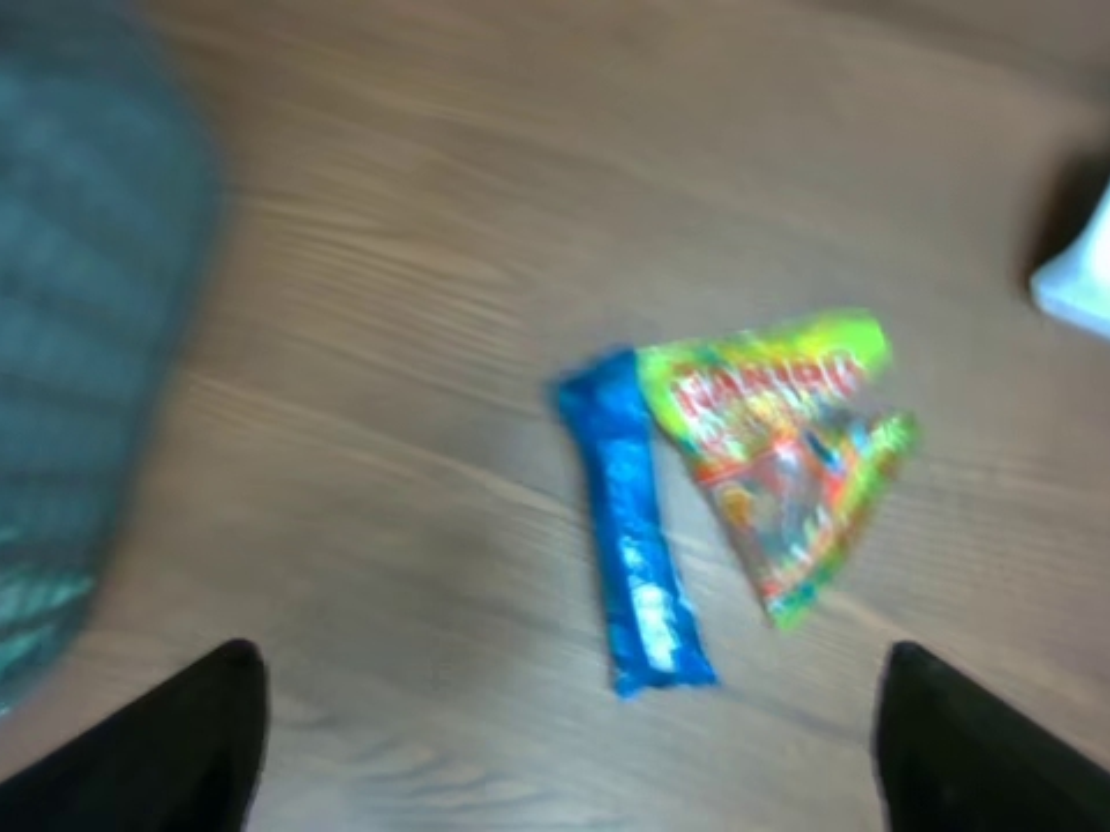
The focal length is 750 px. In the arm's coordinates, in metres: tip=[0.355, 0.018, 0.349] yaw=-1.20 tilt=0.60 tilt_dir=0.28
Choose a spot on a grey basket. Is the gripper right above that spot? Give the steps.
Grey basket: pixel (17, 160)
Spot straight below the gripper: (523, 560)
Error right in the picture ≈ -0.183 m
Error up in the picture ≈ 0.145 m
Picture right, in the arm's axes = (cos(yaw), sin(yaw)) = (cos(-1.20), sin(-1.20)) = (0.362, -0.932)
Picture up, in the arm's axes = (-sin(yaw), cos(yaw)) = (0.932, 0.362)
Move = error right × picture right + error up × picture up = -0.183 × (0.362, -0.932) + 0.145 × (0.932, 0.362) = (0.069, 0.223) m
Goal = tip + move = (0.355, 0.018) + (0.069, 0.223) = (0.424, 0.241) m
Length of the move = √(0.069² + 0.223²) = 0.233 m
Lined up (within 0.02 m)? 0.233 ≥ 0.02, so no
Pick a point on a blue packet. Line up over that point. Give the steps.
Blue packet: pixel (660, 659)
Spot straight below the gripper: (523, 560)
Error right in the picture ≈ 0.074 m
Error up in the picture ≈ -0.052 m
Picture right, in the arm's axes = (cos(yaw), sin(yaw)) = (cos(-1.20), sin(-1.20)) = (0.362, -0.932)
Picture up, in the arm's axes = (-sin(yaw), cos(yaw)) = (0.932, 0.362)
Move = error right × picture right + error up × picture up = 0.074 × (0.362, -0.932) + (-0.052) × (0.932, 0.362) = (-0.022, -0.088) m
Goal = tip + move = (0.355, 0.018) + (-0.022, -0.088) = (0.333, -0.070) m
Length of the move = √((-0.022)² + (-0.088)²) = 0.091 m
Already lined up (within 0.02 m)? 0.091 ≥ 0.02, so no
